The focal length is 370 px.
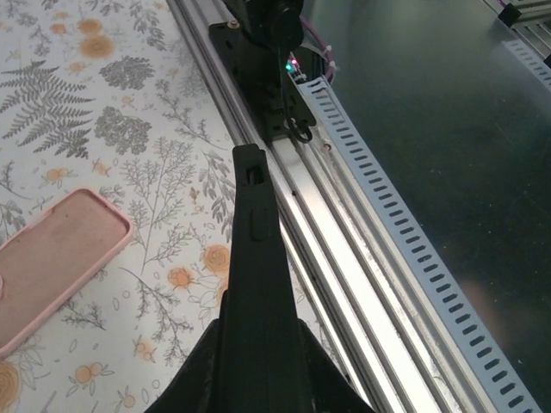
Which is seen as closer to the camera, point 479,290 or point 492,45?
point 479,290

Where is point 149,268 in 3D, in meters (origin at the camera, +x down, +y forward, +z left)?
(0.057, 0.336, 0.117)

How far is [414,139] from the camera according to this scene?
47.7 centimetres

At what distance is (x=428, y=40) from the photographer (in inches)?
23.09

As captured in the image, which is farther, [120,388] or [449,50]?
[449,50]

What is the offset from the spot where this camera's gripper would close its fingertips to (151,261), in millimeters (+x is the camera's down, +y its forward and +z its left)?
(17, 244, 110)

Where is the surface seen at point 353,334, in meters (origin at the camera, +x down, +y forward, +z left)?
(0.117, 0.346, -0.070)

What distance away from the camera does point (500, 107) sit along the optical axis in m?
0.542

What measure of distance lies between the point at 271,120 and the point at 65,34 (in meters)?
0.288

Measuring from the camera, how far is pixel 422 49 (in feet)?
1.883

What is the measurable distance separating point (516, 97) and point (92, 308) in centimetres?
61.7

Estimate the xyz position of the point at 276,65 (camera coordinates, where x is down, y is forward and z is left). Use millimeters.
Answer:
(-159, 422, -1)

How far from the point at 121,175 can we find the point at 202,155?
0.088 metres

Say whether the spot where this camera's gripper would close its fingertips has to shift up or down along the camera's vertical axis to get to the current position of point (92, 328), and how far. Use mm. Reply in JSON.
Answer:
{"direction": "down", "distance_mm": 68}

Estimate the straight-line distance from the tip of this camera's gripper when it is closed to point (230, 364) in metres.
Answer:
0.029

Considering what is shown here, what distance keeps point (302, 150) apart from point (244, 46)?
133 mm

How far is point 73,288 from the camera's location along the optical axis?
30.3cm

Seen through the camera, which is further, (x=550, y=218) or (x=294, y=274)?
(x=550, y=218)

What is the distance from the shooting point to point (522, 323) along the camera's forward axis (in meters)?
0.384

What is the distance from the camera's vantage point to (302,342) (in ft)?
0.246

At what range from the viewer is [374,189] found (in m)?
0.428

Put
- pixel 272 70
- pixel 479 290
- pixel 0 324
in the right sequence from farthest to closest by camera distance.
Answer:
pixel 272 70, pixel 479 290, pixel 0 324

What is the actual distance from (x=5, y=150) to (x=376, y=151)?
1.342 ft

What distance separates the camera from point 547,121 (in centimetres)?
54.8

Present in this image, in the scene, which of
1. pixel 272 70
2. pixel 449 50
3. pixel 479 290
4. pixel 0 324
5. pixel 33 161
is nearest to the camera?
pixel 0 324

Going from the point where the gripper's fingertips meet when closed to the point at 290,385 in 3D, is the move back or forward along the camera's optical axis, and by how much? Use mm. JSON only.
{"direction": "back", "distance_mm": 33}

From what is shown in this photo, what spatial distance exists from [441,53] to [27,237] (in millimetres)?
597
